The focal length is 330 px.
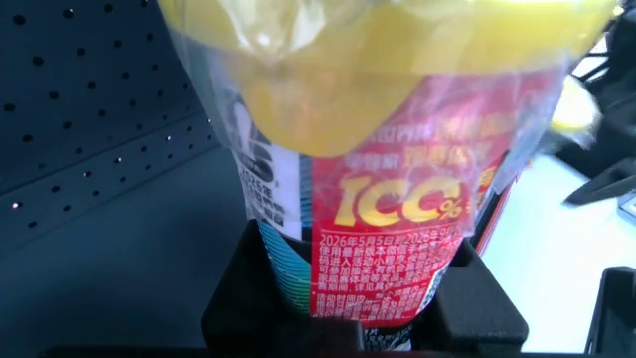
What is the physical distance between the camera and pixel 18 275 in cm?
24.5

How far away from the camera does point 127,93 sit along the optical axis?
0.27m

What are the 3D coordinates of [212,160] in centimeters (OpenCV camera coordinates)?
(-12.1, -2.5, 37.0)

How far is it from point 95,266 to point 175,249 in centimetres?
6.1

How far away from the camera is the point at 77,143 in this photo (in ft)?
0.84

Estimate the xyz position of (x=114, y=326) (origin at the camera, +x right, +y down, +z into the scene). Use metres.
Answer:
(-0.150, 0.106, 0.237)

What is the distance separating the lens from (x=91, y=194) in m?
0.29

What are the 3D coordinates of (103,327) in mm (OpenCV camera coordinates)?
(-157, 106, 235)

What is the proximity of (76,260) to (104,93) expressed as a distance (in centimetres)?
13.6

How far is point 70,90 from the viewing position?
233 mm

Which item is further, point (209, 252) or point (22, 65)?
point (209, 252)

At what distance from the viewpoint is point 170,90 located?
0.970 ft

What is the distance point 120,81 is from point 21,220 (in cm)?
13.3

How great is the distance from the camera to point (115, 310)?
24.5cm

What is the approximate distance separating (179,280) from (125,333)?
52mm

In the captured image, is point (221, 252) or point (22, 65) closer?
point (22, 65)

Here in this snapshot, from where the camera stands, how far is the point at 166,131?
12.47 inches

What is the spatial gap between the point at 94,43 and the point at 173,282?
190 mm

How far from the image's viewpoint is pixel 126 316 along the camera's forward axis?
9.59 inches
